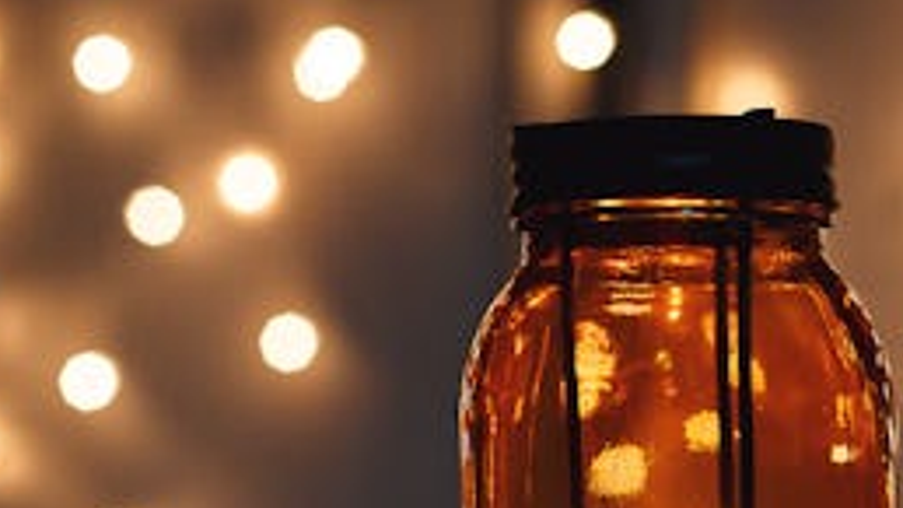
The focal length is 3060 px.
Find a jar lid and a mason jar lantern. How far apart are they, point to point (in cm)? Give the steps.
Jar lid: at (670, 159), depth ≈ 68.6 cm
Mason jar lantern: at (680, 492), depth ≈ 74.4 cm
Difference across the image ≈ 7.4 cm
Depth difference = 74.4 - 68.6 = 5.8 cm
Straight-line distance = sqrt(difference across the image^2 + depth difference^2) = sqrt(7.4^2 + 5.8^2) = 9.4 cm
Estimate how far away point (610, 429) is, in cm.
75.4
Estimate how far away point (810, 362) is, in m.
0.753
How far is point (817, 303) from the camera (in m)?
0.747
